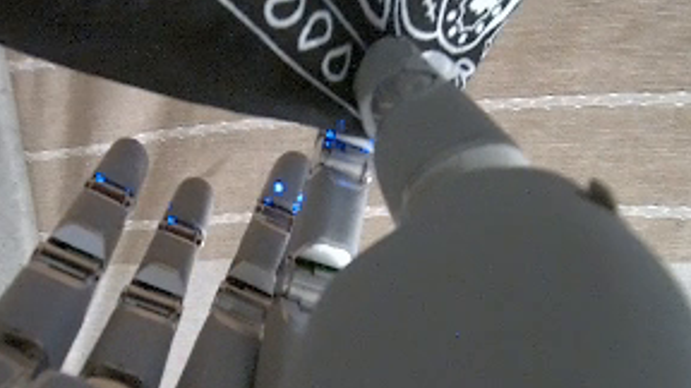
### Along the viewing direction, how far away is point (82, 120)? A rough figure will do.
Approx. 67 centimeters

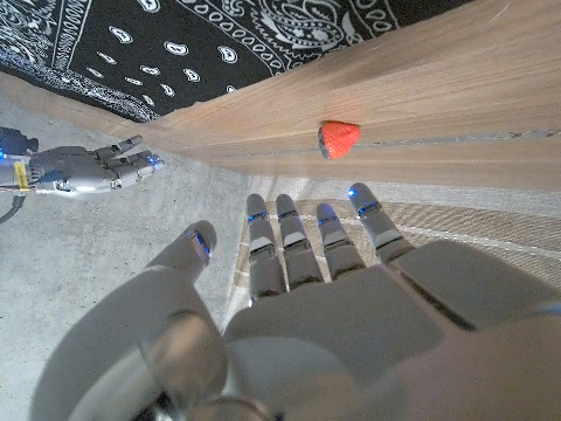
### Along the viewing direction, how far away is point (97, 49)? A rough figure will do.
Approx. 25 centimeters

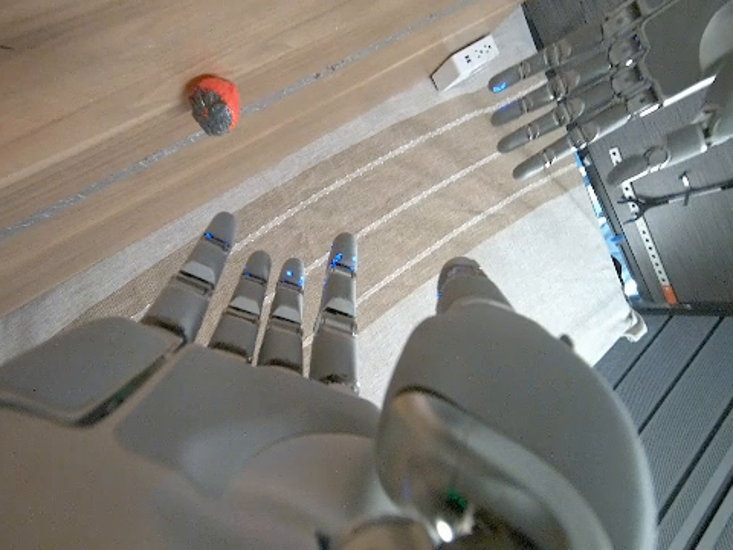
### Along the viewing direction, how far away is point (66, 179)? A rough figure will do.
Approx. 27 centimeters

